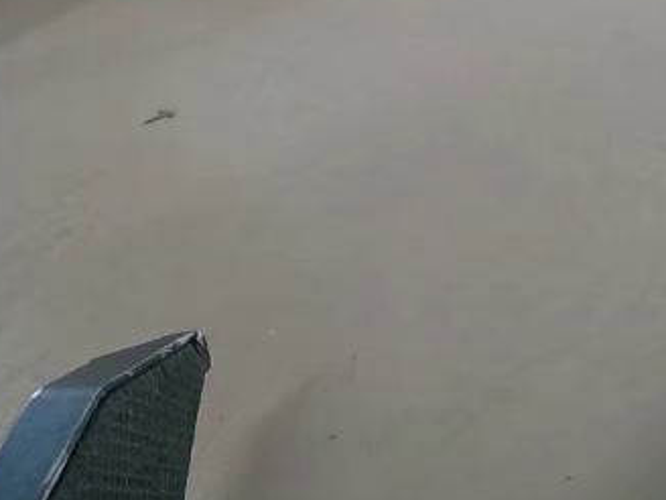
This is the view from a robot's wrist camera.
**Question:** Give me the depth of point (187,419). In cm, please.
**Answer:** 9.4 cm

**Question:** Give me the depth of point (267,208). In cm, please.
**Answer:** 16.9 cm

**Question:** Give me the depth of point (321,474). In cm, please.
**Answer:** 11.2 cm

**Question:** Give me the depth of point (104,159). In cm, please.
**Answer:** 20.1 cm

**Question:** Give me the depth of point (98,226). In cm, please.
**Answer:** 17.8 cm

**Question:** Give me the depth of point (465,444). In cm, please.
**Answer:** 11.1 cm

